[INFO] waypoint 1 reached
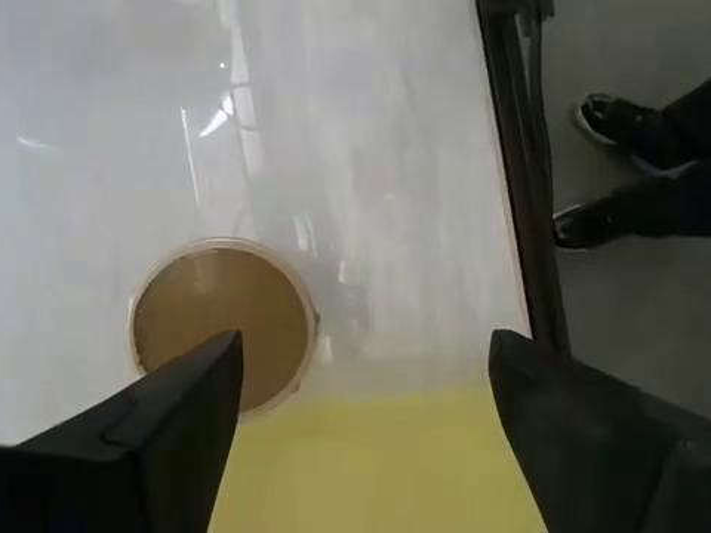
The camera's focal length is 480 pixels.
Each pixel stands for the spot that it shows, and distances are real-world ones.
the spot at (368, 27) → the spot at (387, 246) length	127 mm
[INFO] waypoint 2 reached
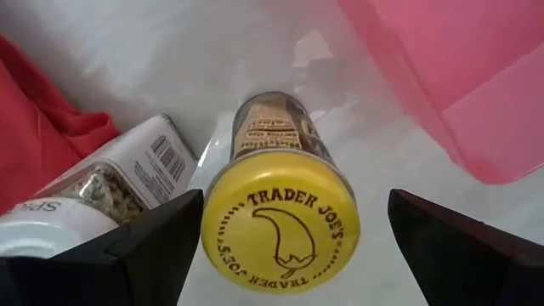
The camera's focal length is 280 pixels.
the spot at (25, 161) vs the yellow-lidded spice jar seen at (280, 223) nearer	the yellow-lidded spice jar seen at (280, 223)
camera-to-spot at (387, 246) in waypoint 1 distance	281 mm
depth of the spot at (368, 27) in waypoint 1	279 mm
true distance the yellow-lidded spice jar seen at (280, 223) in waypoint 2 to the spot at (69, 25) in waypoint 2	170 mm
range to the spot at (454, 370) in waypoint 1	288 mm
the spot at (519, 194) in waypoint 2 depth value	210 mm
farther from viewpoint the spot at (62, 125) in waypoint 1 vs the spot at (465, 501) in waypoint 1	the spot at (465, 501) in waypoint 1
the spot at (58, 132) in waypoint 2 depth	146 mm
